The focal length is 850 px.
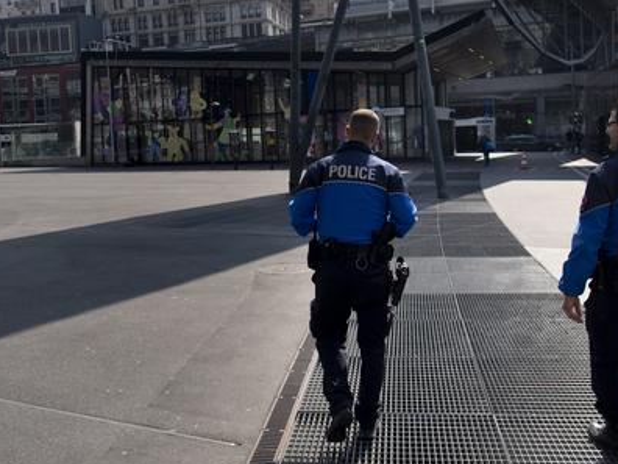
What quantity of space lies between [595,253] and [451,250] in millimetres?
7658

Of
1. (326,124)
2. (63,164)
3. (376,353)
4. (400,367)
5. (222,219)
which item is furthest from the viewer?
(63,164)

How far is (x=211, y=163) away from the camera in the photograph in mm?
47896

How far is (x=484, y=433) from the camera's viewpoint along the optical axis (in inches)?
188

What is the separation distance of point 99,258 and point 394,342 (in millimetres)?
5862

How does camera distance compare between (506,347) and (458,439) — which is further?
(506,347)

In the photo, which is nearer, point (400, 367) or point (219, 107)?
point (400, 367)

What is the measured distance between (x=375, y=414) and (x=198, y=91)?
44.1 meters

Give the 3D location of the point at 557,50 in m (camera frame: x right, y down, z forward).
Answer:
(14.36, -10.44, 48.75)

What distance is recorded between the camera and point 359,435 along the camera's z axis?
4726 millimetres

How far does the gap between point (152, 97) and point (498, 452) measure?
45317 mm

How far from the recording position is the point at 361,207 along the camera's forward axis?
4.66m

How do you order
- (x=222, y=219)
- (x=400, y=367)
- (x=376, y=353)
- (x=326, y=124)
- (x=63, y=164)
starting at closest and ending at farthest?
1. (x=376, y=353)
2. (x=400, y=367)
3. (x=222, y=219)
4. (x=326, y=124)
5. (x=63, y=164)

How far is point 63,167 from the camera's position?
5183 centimetres

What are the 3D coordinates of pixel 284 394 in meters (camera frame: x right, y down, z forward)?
(-0.16, 1.07, 5.60)

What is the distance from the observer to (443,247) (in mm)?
12048

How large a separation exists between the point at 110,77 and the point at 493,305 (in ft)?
137

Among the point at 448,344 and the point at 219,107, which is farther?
the point at 219,107

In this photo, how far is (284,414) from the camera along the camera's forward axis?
5.17 metres

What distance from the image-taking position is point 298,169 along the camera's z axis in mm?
21558

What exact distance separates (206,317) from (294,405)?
2.76 meters

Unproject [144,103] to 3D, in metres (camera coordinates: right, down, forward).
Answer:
(-9.33, -7.25, 47.89)

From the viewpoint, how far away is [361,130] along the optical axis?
4.87 meters
